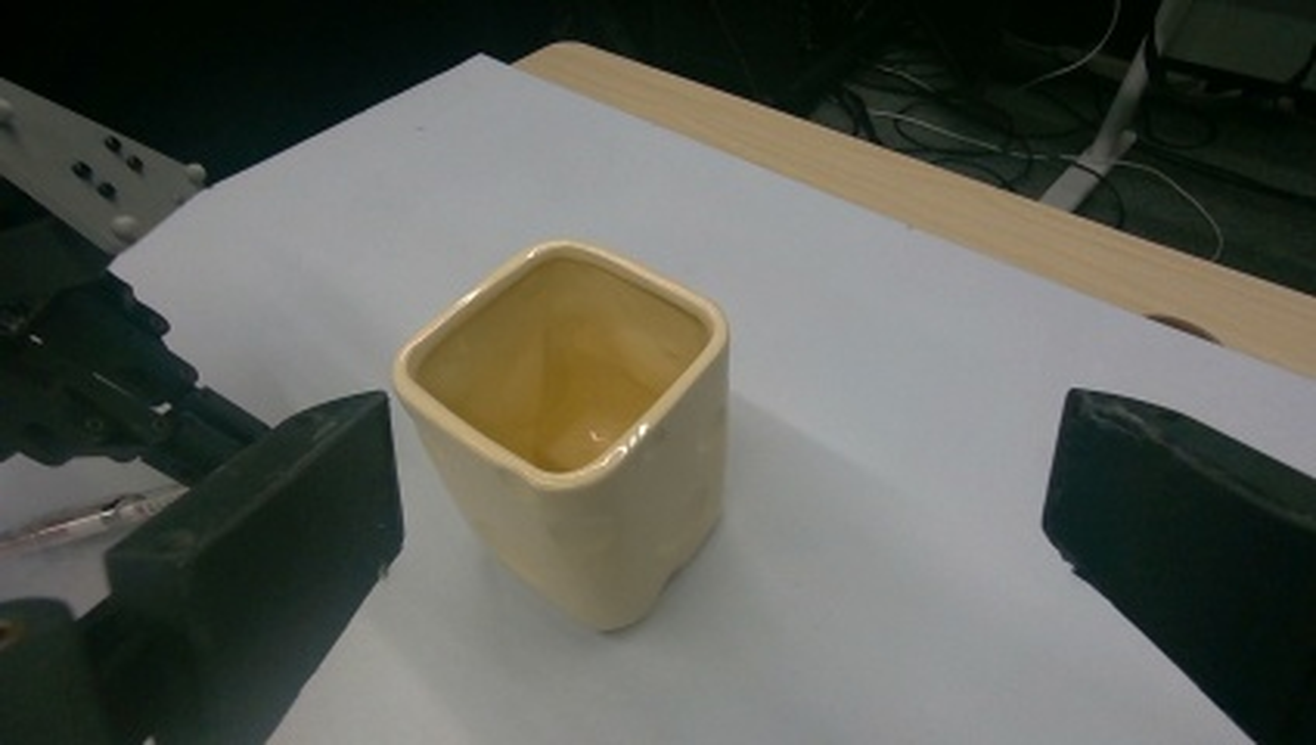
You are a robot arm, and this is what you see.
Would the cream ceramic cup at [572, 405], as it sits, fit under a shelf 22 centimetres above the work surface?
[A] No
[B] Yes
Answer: [B] Yes
